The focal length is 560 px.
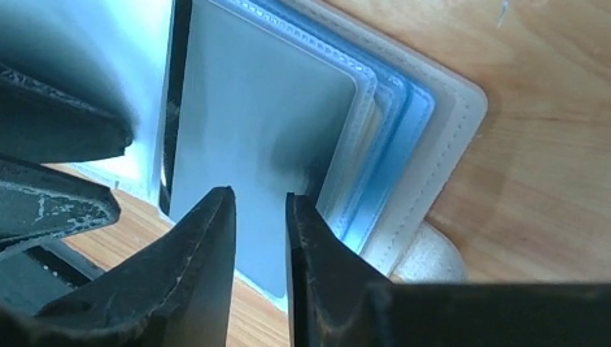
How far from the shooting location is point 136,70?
159mm

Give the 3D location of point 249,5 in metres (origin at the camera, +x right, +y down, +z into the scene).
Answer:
(-0.014, -0.040, 0.131)

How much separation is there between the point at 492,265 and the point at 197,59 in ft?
0.305

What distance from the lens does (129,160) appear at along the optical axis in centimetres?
18.7

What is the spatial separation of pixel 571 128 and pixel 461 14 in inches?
1.27

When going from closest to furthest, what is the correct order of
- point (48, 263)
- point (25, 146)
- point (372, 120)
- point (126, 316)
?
point (126, 316)
point (372, 120)
point (25, 146)
point (48, 263)

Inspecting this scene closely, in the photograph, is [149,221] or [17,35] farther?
[149,221]

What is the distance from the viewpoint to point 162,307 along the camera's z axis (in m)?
0.073

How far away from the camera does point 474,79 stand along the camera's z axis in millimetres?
121

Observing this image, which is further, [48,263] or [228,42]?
[48,263]

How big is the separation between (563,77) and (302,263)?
0.064m

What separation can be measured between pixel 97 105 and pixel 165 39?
0.040 meters

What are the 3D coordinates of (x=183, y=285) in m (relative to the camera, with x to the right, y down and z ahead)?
(-0.019, 0.017, 0.085)

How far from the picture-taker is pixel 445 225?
0.476 ft

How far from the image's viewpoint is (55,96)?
163 millimetres

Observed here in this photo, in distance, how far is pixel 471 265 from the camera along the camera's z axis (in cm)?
14.7

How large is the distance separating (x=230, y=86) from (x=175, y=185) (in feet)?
0.163

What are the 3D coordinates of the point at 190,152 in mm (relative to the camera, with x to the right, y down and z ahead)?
(-36, -7, 170)

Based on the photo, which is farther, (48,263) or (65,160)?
(48,263)

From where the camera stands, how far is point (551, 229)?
0.129 m

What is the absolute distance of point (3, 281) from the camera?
0.355 meters

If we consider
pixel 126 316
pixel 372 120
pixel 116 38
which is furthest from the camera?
pixel 116 38

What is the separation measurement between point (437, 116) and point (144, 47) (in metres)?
0.082
